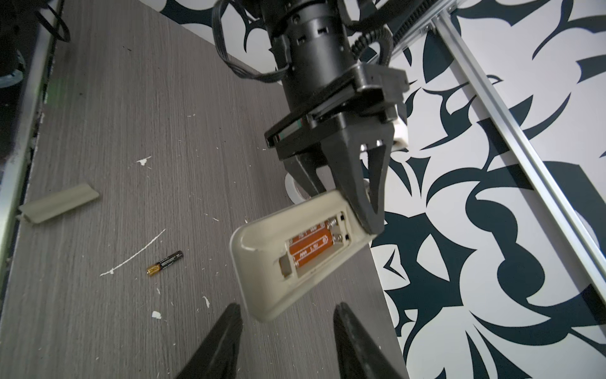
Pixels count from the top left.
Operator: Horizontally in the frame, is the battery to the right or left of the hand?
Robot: left
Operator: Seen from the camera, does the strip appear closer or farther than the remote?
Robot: farther
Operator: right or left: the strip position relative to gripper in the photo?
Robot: left
